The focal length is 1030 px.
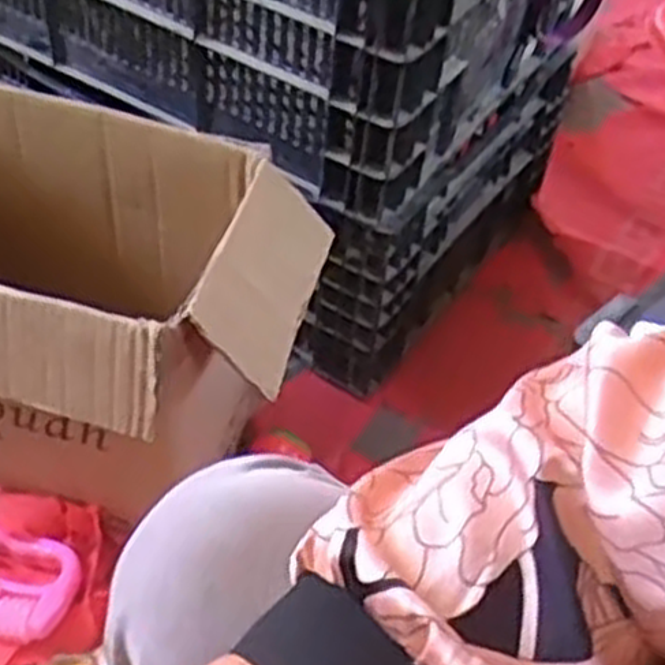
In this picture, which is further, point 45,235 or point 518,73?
point 518,73

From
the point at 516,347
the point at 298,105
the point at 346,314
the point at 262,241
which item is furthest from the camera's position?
the point at 516,347

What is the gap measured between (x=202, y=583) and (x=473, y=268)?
841mm

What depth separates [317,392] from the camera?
1.073 meters

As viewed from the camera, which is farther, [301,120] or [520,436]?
[301,120]

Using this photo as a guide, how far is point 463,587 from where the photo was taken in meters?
0.311

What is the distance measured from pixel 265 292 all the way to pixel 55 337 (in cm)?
16.2

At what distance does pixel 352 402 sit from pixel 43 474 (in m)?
0.333

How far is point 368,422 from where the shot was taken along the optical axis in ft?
3.467

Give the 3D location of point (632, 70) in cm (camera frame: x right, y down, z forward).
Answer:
(44.5, -39.1, 155.7)

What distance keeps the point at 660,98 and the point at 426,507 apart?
1.296m

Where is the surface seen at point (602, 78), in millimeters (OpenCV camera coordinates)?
(396, -374, 1536)

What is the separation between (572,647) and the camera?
307mm

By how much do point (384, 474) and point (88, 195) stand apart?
63.8cm

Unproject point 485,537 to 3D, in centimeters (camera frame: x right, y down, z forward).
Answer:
(4.6, 6.2, 31.7)

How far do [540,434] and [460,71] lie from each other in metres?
0.634

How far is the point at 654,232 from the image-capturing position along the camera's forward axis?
4.132 feet

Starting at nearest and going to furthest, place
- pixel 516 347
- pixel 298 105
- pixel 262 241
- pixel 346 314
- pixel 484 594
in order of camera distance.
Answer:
pixel 484 594 → pixel 262 241 → pixel 298 105 → pixel 346 314 → pixel 516 347

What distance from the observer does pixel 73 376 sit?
2.391 feet

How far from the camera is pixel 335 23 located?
80.8 centimetres

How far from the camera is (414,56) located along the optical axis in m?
0.797

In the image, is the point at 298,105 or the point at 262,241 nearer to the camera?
the point at 262,241

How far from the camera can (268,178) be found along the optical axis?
797 millimetres
